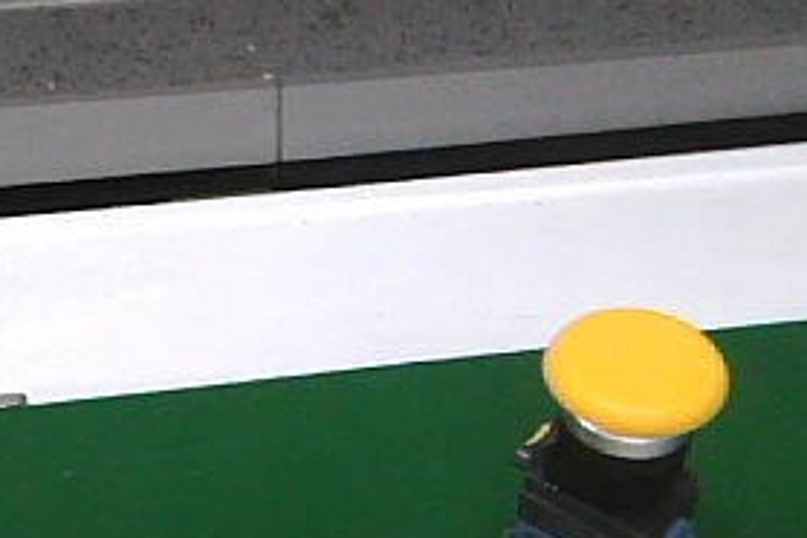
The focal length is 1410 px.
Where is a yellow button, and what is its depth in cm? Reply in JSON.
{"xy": [634, 371], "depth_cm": 30.8}
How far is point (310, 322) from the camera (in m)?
0.534
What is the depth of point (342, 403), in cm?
40.5
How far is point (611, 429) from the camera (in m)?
0.305
